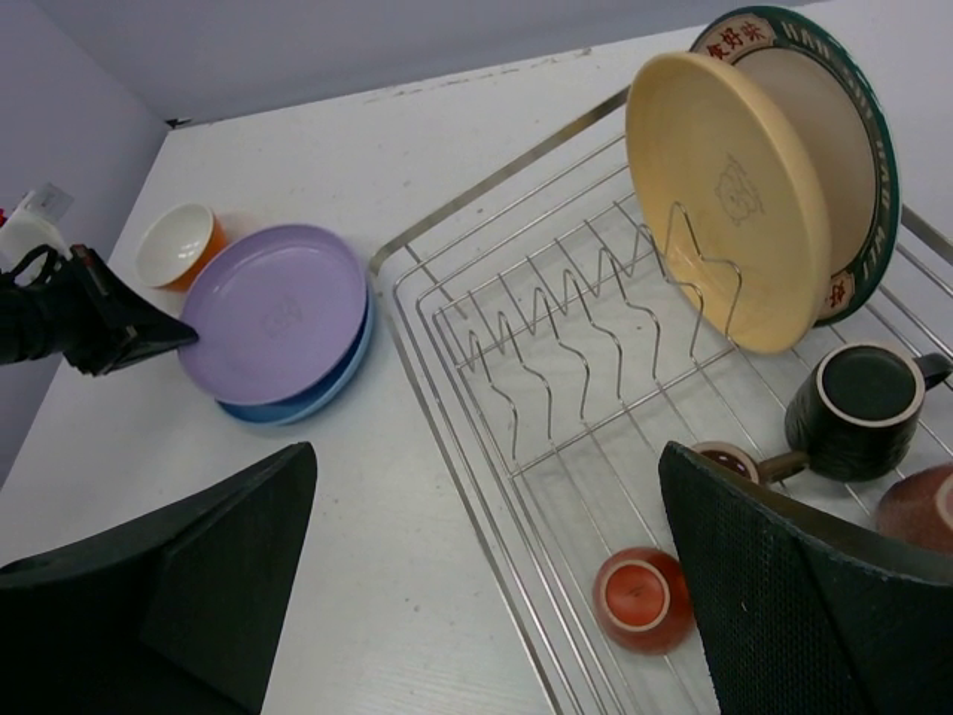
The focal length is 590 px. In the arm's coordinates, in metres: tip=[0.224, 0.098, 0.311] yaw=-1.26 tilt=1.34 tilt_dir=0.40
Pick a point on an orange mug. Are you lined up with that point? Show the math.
Orange mug: pixel (642, 596)
Spot straight below the gripper: (632, 553)
Gap right in the image ~ 0.005 m
Gap up in the image ~ -0.025 m
Image right, in the arm's axes = (cos(yaw), sin(yaw)) = (cos(-1.26), sin(-1.26)) = (0.306, -0.952)
Image up, in the arm's axes = (-sin(yaw), cos(yaw)) = (0.952, 0.306)
Move = gap right * image right + gap up * image up = 0.005 * (0.306, -0.952) + (-0.025) * (0.952, 0.306) = (-0.022, -0.012) m
Goal = tip + move = (0.224, 0.098) + (-0.022, -0.012) = (0.202, 0.086) m
Length of the move = sqrt((-0.022)**2 + (-0.012)**2) = 0.025 m
Lined up (within 0.02 m)? 0.025 >= 0.02, so no
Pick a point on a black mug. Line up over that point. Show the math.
Black mug: pixel (858, 404)
Spot straight below the gripper: (632, 553)
Gap right in the image ~ 0.128 m
Gap up in the image ~ 0.063 m
Image right, in the arm's axes = (cos(yaw), sin(yaw)) = (cos(-1.26), sin(-1.26)) = (0.306, -0.952)
Image up, in the arm's axes = (-sin(yaw), cos(yaw)) = (0.952, 0.306)
Move = gap right * image right + gap up * image up = 0.128 * (0.306, -0.952) + 0.063 * (0.952, 0.306) = (0.099, -0.103) m
Goal = tip + move = (0.224, 0.098) + (0.099, -0.103) = (0.323, -0.005) m
Length of the move = sqrt(0.099**2 + (-0.103)**2) = 0.143 m
Lined up before moving (within 0.02 m)? 0.143 >= 0.02, so no
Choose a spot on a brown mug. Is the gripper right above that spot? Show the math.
Brown mug: pixel (925, 508)
Spot straight below the gripper: (632, 553)
Gap right in the image ~ 0.144 m
Gap up in the image ~ 0.008 m
Image right, in the arm's axes = (cos(yaw), sin(yaw)) = (cos(-1.26), sin(-1.26)) = (0.306, -0.952)
Image up, in the arm's axes = (-sin(yaw), cos(yaw)) = (0.952, 0.306)
Move = gap right * image right + gap up * image up = 0.144 * (0.306, -0.952) + 0.008 * (0.952, 0.306) = (0.052, -0.135) m
Goal = tip + move = (0.224, 0.098) + (0.052, -0.135) = (0.276, -0.037) m
Length of the move = sqrt(0.052**2 + (-0.135)**2) = 0.145 m
Lined up (within 0.02 m)? 0.145 >= 0.02, so no
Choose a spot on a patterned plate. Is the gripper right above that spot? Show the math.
Patterned plate: pixel (861, 142)
Spot straight below the gripper: (632, 553)
Gap right in the image ~ 0.152 m
Gap up in the image ~ 0.186 m
Image right, in the arm's axes = (cos(yaw), sin(yaw)) = (cos(-1.26), sin(-1.26)) = (0.306, -0.952)
Image up, in the arm's axes = (-sin(yaw), cos(yaw)) = (0.952, 0.306)
Move = gap right * image right + gap up * image up = 0.152 * (0.306, -0.952) + 0.186 * (0.952, 0.306) = (0.224, -0.088) m
Goal = tip + move = (0.224, 0.098) + (0.224, -0.088) = (0.448, 0.010) m
Length of the move = sqrt(0.224**2 + (-0.088)**2) = 0.241 m
Lined up (within 0.02 m)? 0.241 >= 0.02, so no
